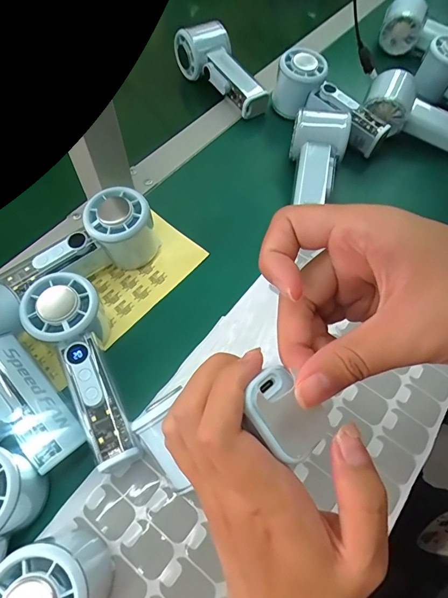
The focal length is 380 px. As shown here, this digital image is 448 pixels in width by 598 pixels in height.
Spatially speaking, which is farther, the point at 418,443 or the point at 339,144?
the point at 339,144

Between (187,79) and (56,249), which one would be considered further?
(187,79)

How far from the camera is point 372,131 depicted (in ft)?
1.403

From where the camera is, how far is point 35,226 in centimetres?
103.2

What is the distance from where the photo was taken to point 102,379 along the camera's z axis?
28.0 cm

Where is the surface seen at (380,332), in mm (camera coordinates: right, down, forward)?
(62, 13, 149)

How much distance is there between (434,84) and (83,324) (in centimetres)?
51.8

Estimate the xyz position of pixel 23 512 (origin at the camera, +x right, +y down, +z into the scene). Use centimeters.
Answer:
(-14.2, 15.2, 26.8)

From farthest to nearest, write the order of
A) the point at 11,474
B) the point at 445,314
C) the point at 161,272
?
the point at 161,272 > the point at 11,474 > the point at 445,314

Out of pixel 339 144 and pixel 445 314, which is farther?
pixel 339 144

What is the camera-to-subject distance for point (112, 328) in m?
0.343

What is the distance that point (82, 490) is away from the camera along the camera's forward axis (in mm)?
283

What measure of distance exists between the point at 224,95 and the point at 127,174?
19.6 centimetres

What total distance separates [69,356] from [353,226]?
22.5 centimetres

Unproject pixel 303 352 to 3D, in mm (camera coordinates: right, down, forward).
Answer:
(36, 24, 169)

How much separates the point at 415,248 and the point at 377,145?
0.352m

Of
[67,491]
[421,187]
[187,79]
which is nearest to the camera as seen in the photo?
[67,491]

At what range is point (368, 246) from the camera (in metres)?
0.153

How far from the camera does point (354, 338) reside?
0.507ft

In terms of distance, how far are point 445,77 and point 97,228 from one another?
0.464 meters

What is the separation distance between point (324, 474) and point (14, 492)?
21.7 cm

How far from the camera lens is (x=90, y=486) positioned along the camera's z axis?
283mm

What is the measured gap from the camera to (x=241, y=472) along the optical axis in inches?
5.91
